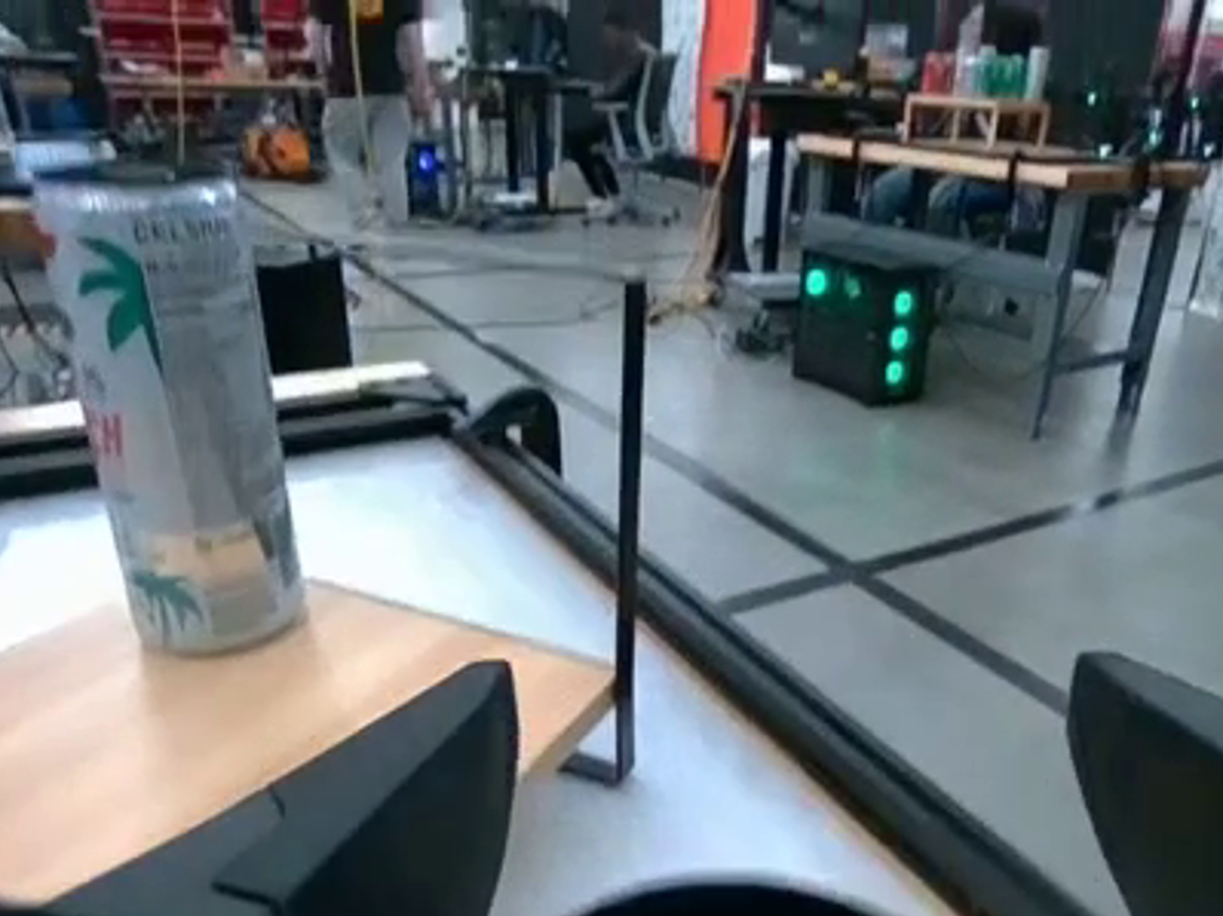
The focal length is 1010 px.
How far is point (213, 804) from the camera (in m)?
0.267
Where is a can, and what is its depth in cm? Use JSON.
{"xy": [154, 280], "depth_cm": 28.7}
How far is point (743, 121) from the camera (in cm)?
467.7
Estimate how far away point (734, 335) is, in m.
4.149
